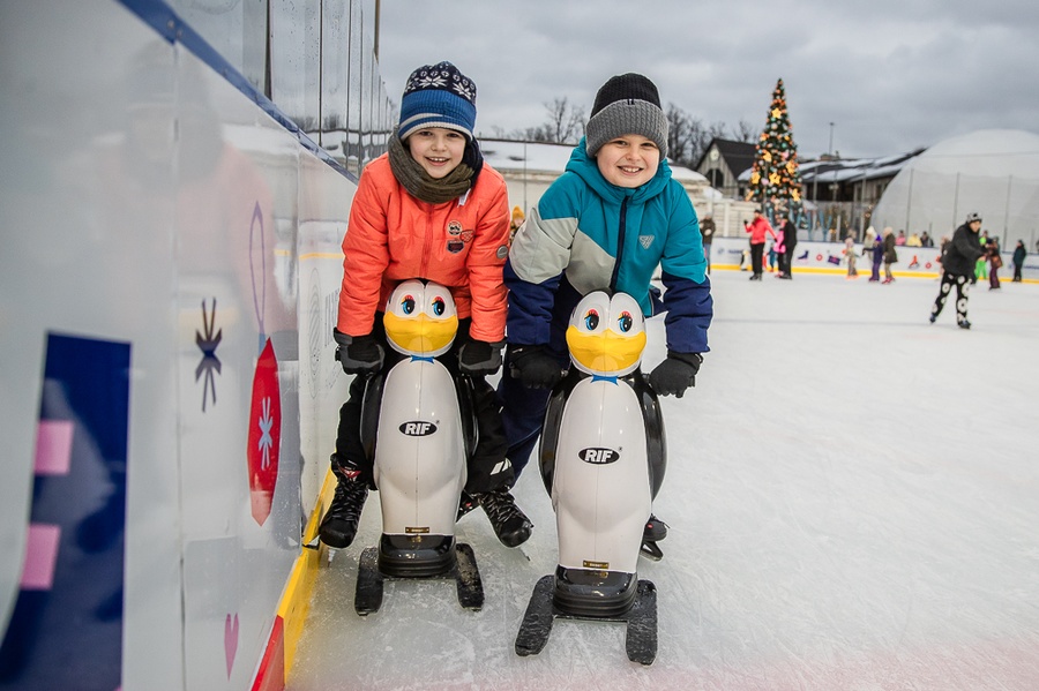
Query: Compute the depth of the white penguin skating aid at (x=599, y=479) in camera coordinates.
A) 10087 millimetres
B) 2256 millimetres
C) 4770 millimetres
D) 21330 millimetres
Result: B
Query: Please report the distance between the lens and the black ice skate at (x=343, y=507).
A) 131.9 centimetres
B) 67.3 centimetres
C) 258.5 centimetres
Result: C
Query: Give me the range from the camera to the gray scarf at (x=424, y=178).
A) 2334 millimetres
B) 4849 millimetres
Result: A
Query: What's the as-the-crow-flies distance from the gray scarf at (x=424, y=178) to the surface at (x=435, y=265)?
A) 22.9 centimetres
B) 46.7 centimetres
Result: A
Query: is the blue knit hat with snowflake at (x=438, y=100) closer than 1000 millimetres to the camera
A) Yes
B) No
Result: B
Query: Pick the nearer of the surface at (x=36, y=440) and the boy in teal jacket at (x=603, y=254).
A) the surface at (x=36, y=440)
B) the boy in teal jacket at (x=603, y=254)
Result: A
